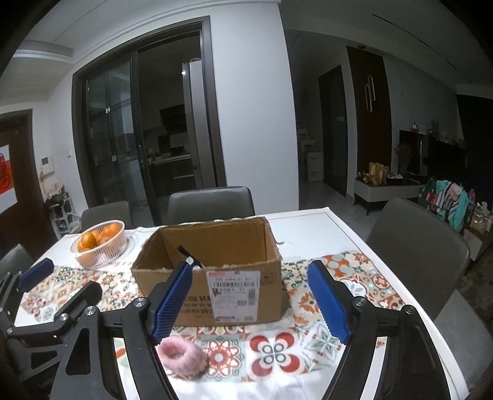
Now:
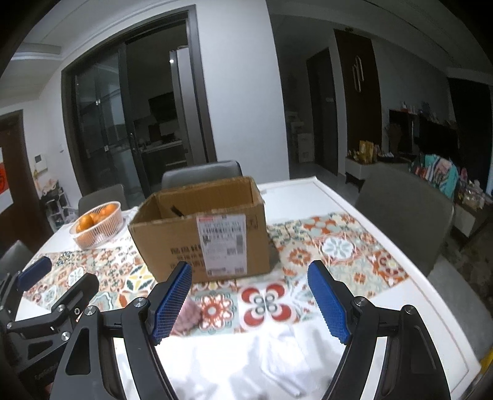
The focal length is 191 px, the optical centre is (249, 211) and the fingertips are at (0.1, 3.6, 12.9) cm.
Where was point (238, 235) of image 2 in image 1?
[250, 289]
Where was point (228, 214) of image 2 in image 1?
[241, 269]
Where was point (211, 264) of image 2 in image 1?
[220, 312]
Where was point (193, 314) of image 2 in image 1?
[200, 362]
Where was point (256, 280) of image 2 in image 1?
[265, 327]
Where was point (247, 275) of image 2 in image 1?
[256, 322]
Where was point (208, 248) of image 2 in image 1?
[217, 299]
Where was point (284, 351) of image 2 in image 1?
out of view
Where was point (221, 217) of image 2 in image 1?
[233, 272]
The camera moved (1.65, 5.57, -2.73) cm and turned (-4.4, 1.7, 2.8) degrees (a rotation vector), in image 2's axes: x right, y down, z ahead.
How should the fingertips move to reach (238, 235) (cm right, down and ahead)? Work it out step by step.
Match in image 1: (250, 289)
Lens distortion: too large to triangulate
Estimated depth ≈ 29.5 cm
Right of the camera = (x − centre x) × depth ÷ focal length = (238 − 249) × 29.5 ÷ 191 = -1.7 cm
Down from the camera = (y − centre y) × depth ÷ focal length = (235 − 211) × 29.5 ÷ 191 = 3.7 cm
From the fingertips = (right, down, depth) − fingertips = (-1.7, 3.7, 29.5) − (0.1, 3.6, 12.9) = (-1.8, 0.1, 16.6) cm
Between the fingers? no
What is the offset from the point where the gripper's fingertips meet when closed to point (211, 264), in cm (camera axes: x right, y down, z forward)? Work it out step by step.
Match in image 1: (220, 312)
Lens distortion: too large to triangulate
Estimated depth ≈ 31.8 cm
Right of the camera ≈ -6.6 cm
Down from the camera ≈ 9.1 cm
From the fingertips = (right, down, depth) − fingertips = (-6.6, 9.1, 31.8) − (0.1, 3.6, 12.9) = (-6.7, 5.5, 18.9) cm
Between the fingers? no
